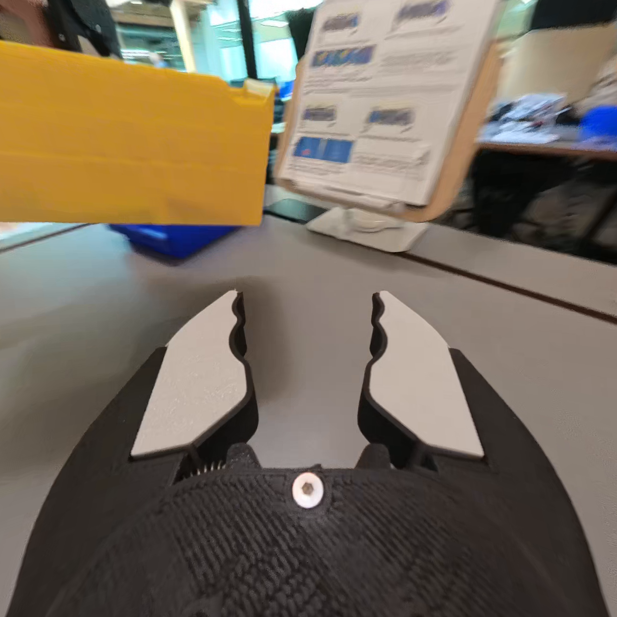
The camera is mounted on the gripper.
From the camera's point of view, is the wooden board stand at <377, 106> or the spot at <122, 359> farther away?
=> the wooden board stand at <377, 106>
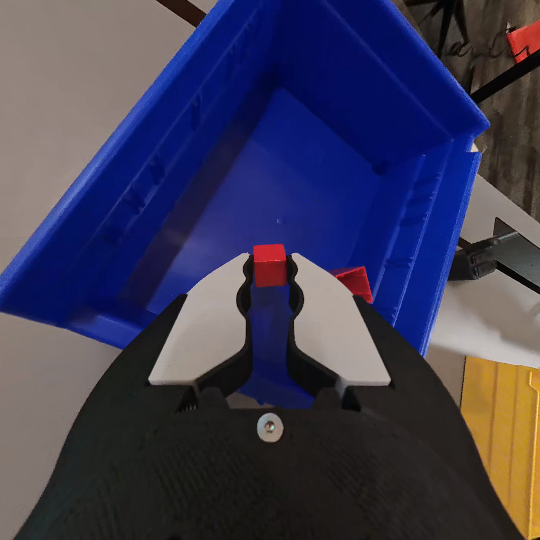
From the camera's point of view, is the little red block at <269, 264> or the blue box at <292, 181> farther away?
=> the blue box
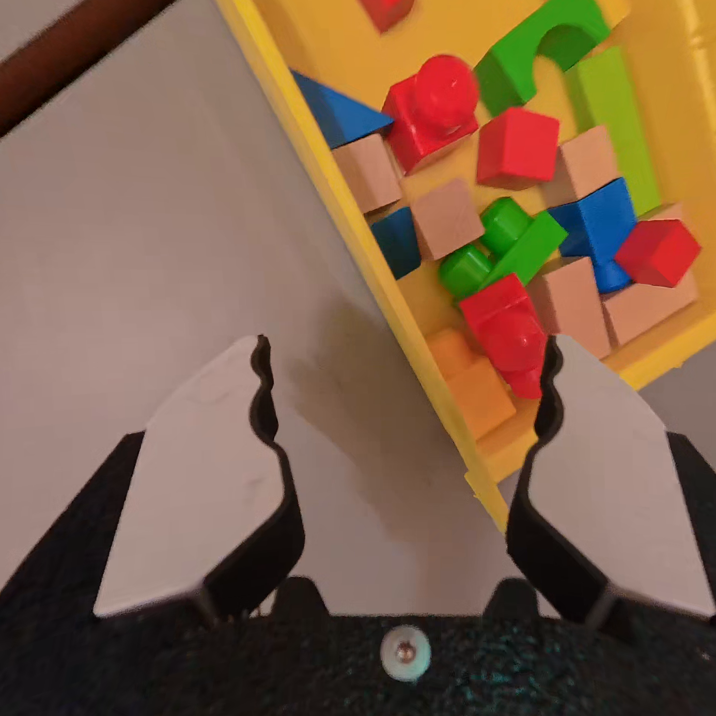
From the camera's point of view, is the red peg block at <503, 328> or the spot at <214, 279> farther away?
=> the spot at <214, 279>
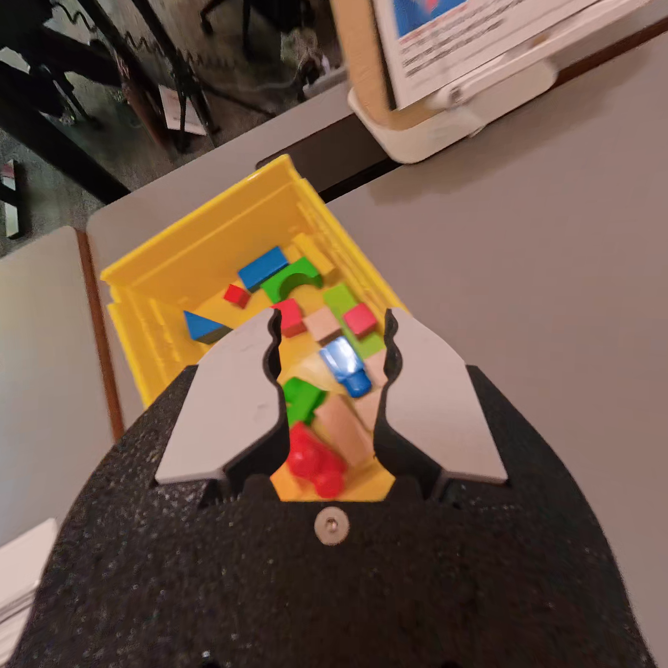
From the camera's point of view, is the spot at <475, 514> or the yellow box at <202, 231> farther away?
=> the yellow box at <202, 231>
